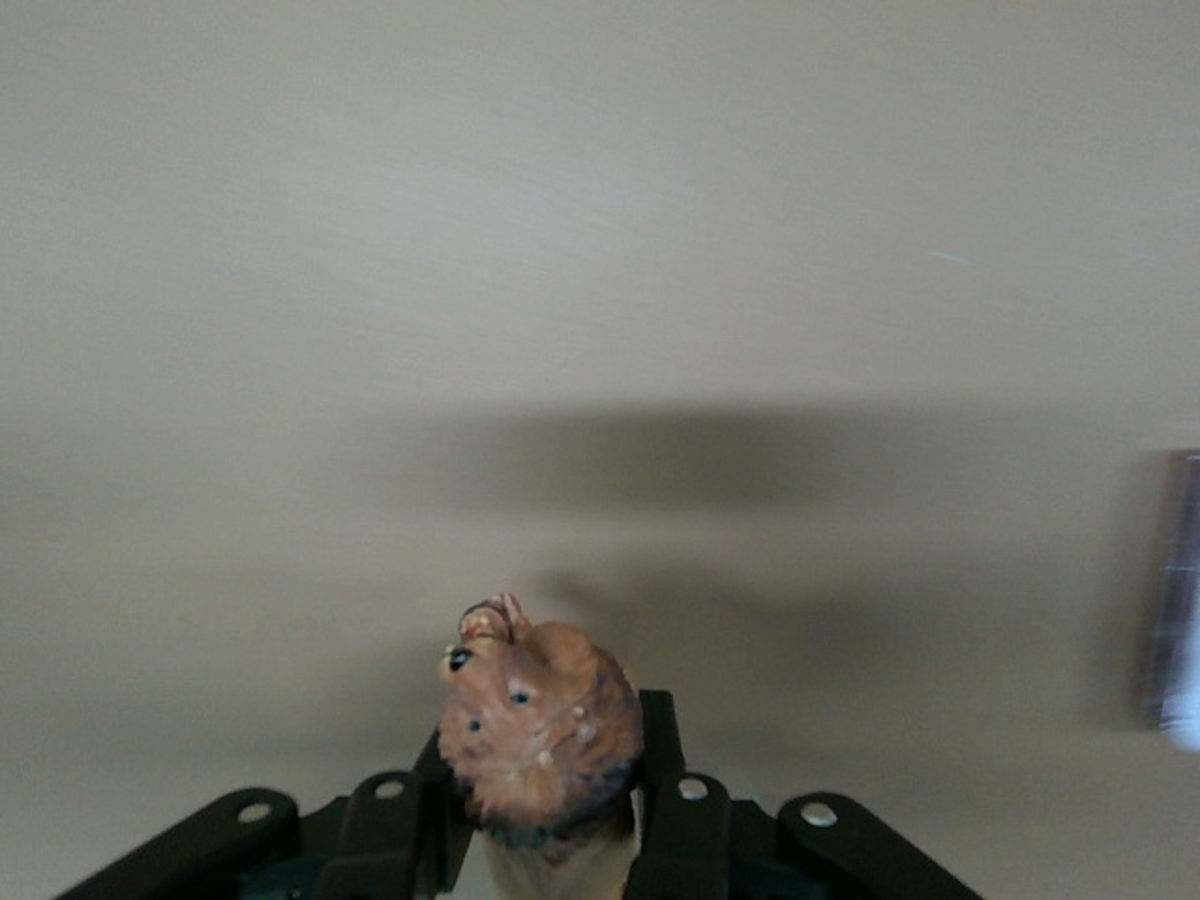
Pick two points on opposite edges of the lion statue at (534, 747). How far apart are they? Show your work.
True span ≈ 3.3 cm
Opposite edges: (437, 747), (642, 747)
Apparent span = 642 - 437 = 205 px
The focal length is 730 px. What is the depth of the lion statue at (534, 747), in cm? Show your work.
Depth = focal length × true span / apparent span = 730 × 3.3 / 205 = 11.8 cm
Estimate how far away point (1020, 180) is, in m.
0.193
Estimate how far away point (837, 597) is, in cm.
21.5
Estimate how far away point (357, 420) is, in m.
0.207
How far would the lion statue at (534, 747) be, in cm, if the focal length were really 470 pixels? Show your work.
Depth = focal length × true span / apparent span = 470 × 3.3 / 205 = 7.6 cm
